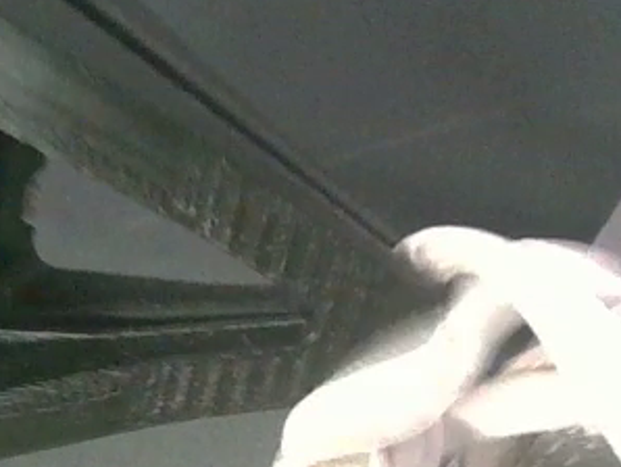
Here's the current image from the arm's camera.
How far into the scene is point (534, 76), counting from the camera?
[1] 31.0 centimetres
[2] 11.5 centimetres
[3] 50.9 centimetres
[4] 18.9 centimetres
[4]
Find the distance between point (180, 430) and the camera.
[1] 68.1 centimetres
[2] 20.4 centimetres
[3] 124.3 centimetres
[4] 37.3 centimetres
[2]
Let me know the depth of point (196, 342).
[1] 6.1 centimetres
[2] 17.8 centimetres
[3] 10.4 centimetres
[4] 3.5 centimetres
[3]
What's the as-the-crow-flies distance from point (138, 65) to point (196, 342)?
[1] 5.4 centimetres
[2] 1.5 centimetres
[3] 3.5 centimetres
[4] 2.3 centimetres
[3]
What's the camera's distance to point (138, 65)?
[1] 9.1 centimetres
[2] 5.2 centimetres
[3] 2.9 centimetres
[1]
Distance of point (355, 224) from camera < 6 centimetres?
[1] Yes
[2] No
[2]
